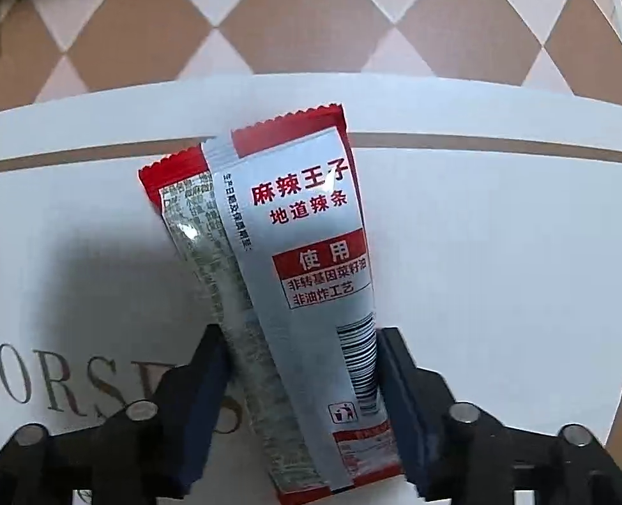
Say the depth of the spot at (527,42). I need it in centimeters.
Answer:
about 10.2 cm
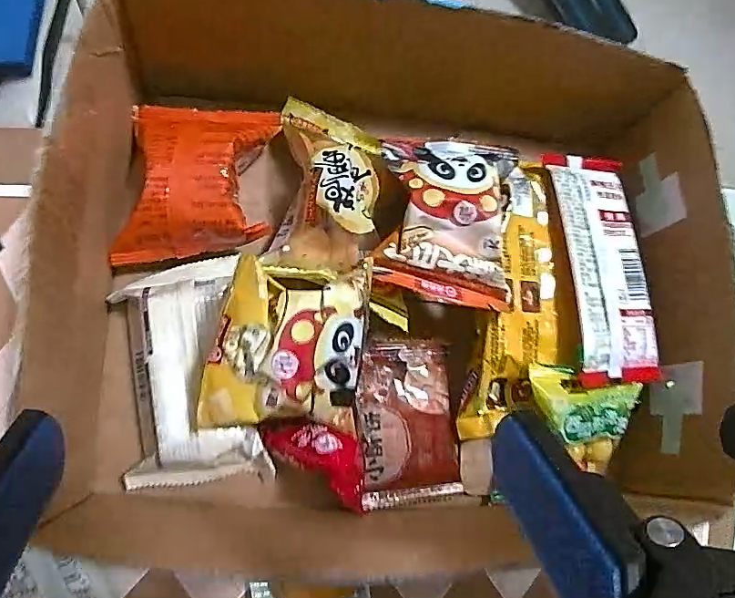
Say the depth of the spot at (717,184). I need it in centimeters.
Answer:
about 27.6 cm
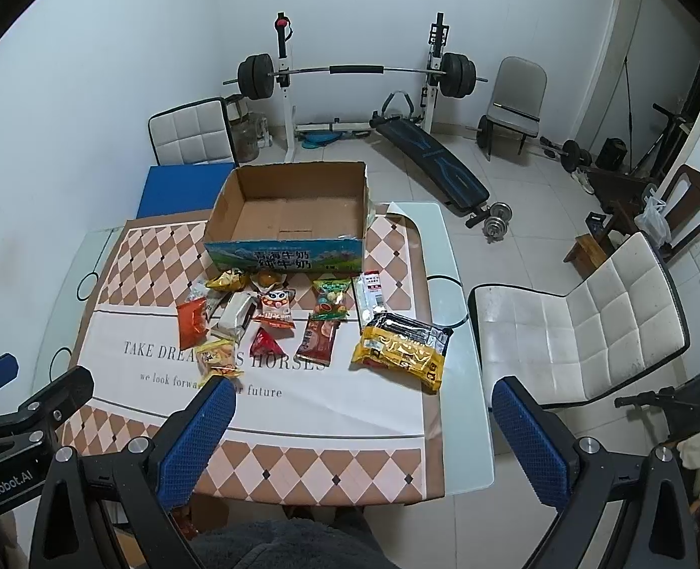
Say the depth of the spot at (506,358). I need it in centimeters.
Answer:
about 83.8 cm
